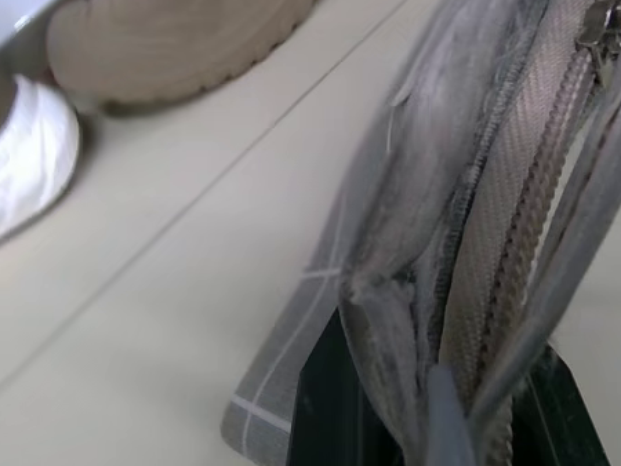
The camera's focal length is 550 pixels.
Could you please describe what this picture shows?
A close-up view shows a worn grey fabric item with a zip held near dark gripper fingers above a pale floor, with blurry tan and white footwear-like objects in the upper left.

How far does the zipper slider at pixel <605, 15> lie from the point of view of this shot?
6.5 cm.

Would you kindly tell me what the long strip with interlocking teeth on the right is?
A zipper.

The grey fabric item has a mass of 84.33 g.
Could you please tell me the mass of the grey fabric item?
The grey fabric item has a mass of 84.33 g.

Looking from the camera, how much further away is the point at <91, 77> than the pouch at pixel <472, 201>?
22.4 cm.

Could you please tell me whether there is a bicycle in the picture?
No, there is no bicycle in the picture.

